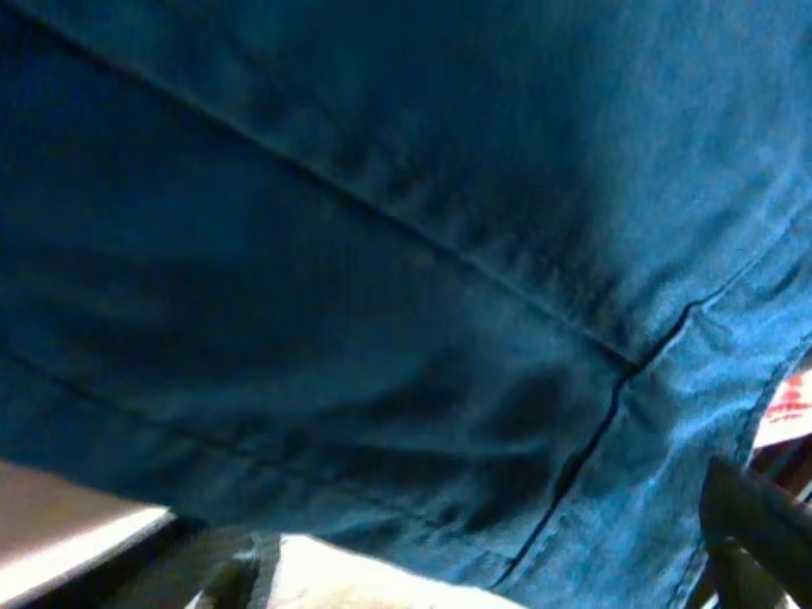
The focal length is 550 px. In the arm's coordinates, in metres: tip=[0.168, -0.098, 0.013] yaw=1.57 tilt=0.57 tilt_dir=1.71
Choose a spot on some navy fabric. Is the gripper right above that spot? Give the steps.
Navy fabric: pixel (413, 259)
Spot straight below the gripper: (487, 503)
Error right in the picture ~ -0.014 m
Error up in the picture ~ 0.046 m
Picture right, in the arm's axes = (cos(yaw), sin(yaw)) = (cos(1.57), sin(1.57)) = (0.001, 1.000)
Picture up, in the arm's axes = (-sin(yaw), cos(yaw)) = (-1.000, 0.001)
Move = error right * picture right + error up * picture up = -0.014 * (0.001, 1.000) + 0.046 * (-1.000, 0.001) = (-0.046, -0.014) m
New position = tip + move = (0.168, -0.098) + (-0.046, -0.014) = (0.122, -0.112) m
Length of the move = sqrt((-0.046)**2 + (-0.014)**2) = 0.048 m
Lined up (within 0.02 m)? 0.048 >= 0.02, so no
